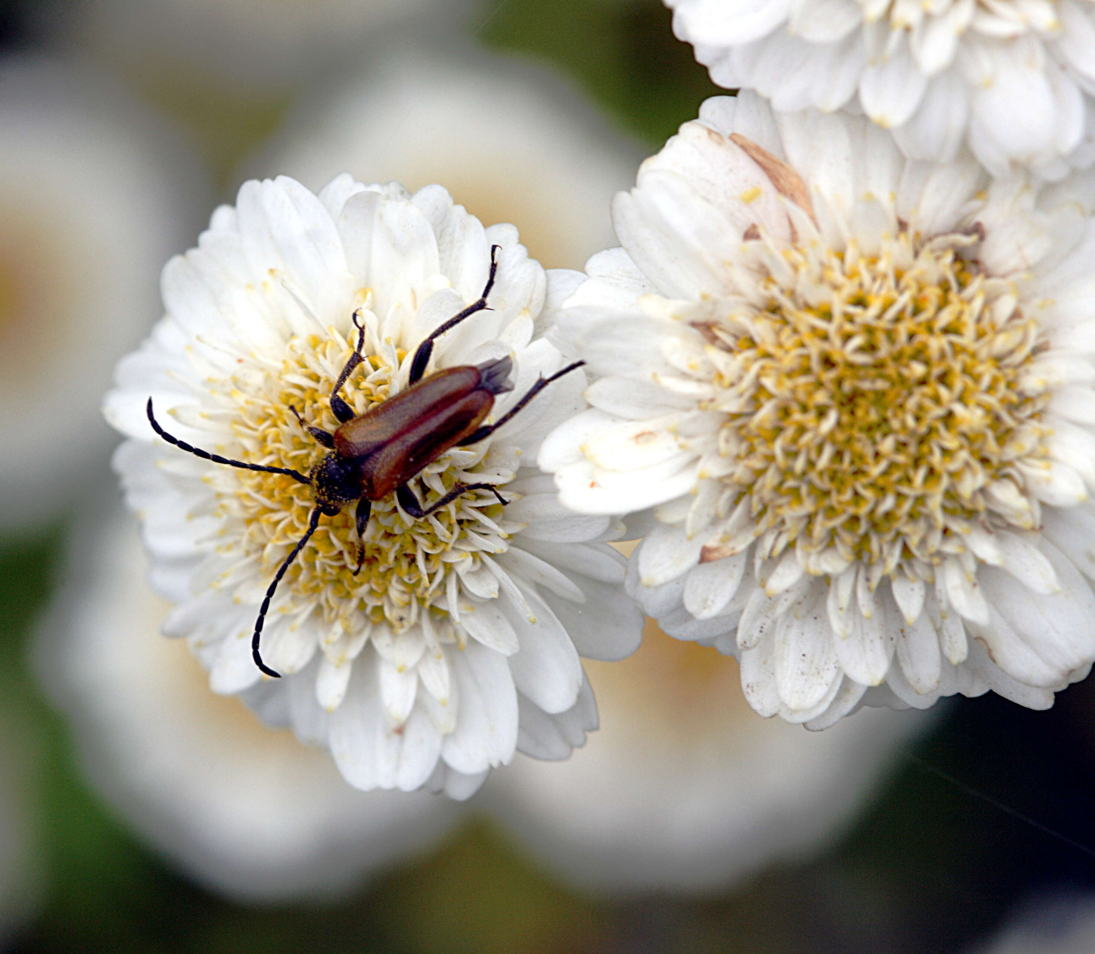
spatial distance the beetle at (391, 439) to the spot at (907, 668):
0.8in
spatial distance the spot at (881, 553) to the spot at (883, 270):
0.4in
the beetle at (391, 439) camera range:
1.9in
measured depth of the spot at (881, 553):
1.8in
